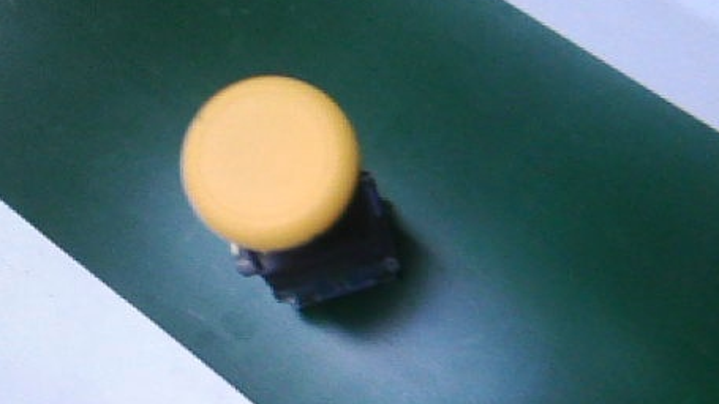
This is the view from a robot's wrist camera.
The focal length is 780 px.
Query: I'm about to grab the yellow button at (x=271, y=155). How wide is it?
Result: My estimate is 3.6cm.
